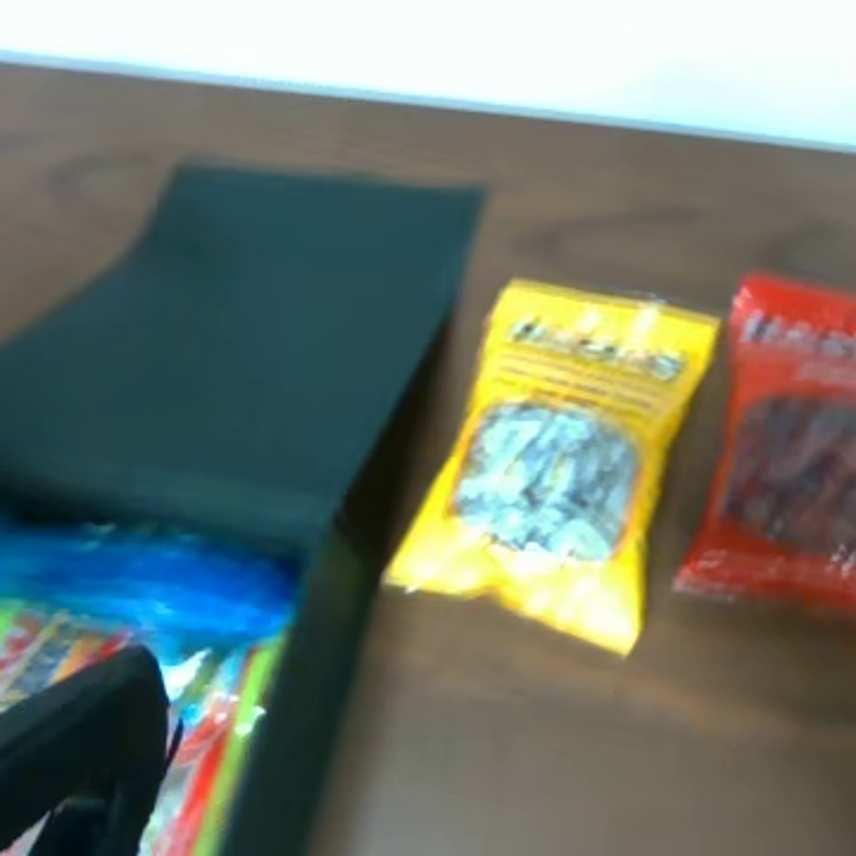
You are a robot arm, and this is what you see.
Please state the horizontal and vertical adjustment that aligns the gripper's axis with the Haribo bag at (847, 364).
right: 155 millimetres, down: 60 millimetres
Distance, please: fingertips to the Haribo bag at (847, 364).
333 millimetres
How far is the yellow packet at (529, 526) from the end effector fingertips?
244 millimetres
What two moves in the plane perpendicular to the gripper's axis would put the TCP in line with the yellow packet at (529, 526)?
left: 2 millimetres, down: 110 millimetres
